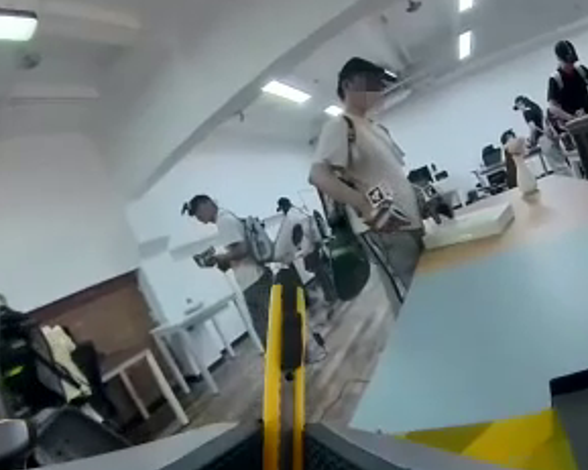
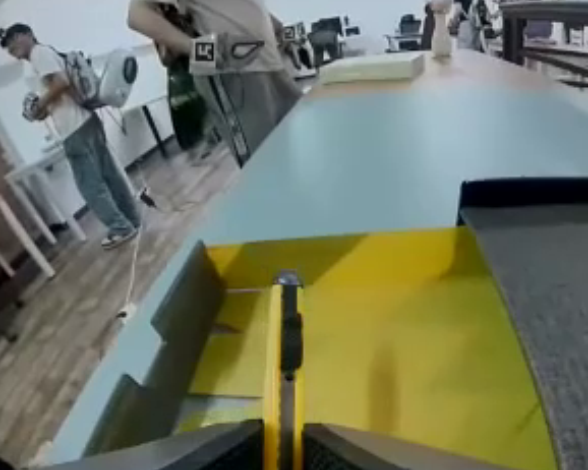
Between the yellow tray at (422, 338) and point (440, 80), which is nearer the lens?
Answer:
The yellow tray at (422, 338).
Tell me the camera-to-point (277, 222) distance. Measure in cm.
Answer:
About 33 centimetres.
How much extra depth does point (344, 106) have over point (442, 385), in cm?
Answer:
About 56 centimetres.
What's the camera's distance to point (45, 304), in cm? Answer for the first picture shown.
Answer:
About 217 centimetres.
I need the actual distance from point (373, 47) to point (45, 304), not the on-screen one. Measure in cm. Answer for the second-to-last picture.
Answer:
About 576 centimetres.
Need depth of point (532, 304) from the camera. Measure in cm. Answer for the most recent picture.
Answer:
About 11 centimetres.
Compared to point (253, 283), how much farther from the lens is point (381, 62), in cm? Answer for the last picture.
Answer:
About 70 centimetres.
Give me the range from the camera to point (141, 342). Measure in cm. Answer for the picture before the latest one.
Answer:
About 280 centimetres.
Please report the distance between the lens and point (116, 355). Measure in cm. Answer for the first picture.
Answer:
About 233 centimetres.
